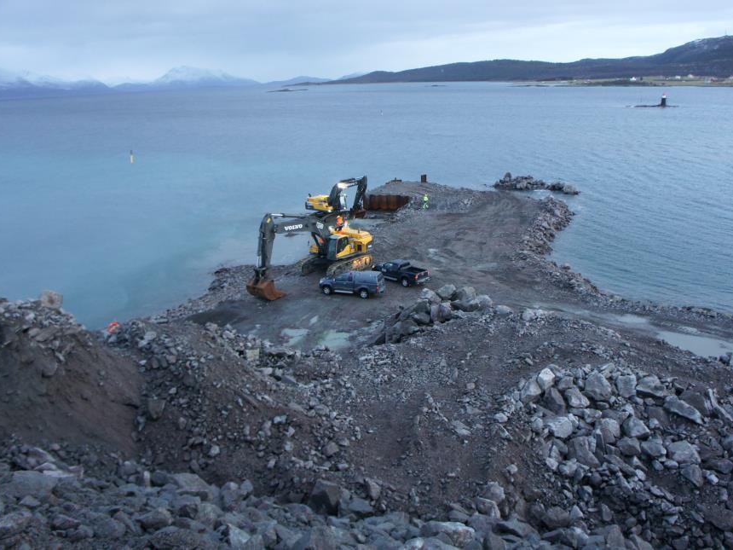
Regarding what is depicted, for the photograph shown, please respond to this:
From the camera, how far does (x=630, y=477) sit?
13368 mm

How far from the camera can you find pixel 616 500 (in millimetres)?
13042

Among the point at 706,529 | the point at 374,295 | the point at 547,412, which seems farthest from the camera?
the point at 374,295

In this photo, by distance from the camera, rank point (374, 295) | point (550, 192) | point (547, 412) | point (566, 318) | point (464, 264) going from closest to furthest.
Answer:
1. point (547, 412)
2. point (566, 318)
3. point (374, 295)
4. point (464, 264)
5. point (550, 192)

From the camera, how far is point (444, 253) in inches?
1390

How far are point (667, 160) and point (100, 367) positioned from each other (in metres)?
73.0

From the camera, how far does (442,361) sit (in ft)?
59.4

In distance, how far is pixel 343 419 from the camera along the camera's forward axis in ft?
49.1

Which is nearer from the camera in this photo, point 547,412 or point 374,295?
point 547,412

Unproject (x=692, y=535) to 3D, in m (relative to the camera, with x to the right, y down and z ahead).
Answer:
(6.93, 5.54, 12.37)

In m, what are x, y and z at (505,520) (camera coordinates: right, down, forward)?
(2.92, 5.17, 12.27)

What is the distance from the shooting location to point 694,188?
182 ft

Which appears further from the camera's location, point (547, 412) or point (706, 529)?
point (547, 412)

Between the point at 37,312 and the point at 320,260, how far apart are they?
17.5m

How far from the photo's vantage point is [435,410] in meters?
15.2

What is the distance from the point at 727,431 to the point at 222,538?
12.4 meters

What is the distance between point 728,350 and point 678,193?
36476 millimetres

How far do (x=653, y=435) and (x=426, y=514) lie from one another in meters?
6.27

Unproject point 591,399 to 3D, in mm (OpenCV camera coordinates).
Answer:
(5959, 3302, 15462)

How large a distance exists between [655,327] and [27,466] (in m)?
22.7

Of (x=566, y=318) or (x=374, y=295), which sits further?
(x=374, y=295)

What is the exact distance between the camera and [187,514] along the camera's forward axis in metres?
9.58

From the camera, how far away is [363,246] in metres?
31.6
